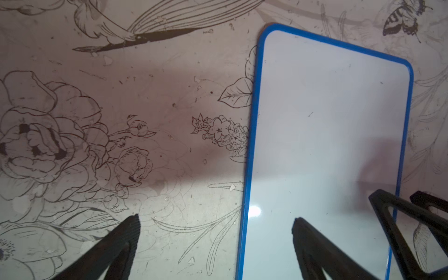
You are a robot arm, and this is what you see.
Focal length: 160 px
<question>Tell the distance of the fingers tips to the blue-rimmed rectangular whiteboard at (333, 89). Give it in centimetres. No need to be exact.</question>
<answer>I'd put it at 18 centimetres.</answer>
